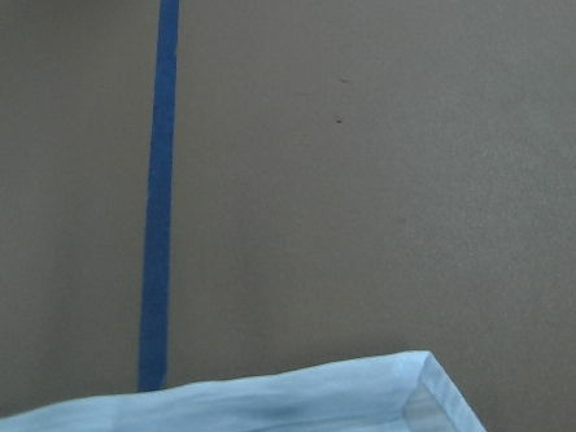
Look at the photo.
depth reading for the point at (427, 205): 21.8 cm.
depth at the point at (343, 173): 22.9 cm.
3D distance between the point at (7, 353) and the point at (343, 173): 13.9 cm.
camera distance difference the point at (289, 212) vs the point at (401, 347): 2.9 cm.
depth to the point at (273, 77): 25.8 cm.
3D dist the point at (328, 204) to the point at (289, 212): 1.5 cm.
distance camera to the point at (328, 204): 22.3 cm.
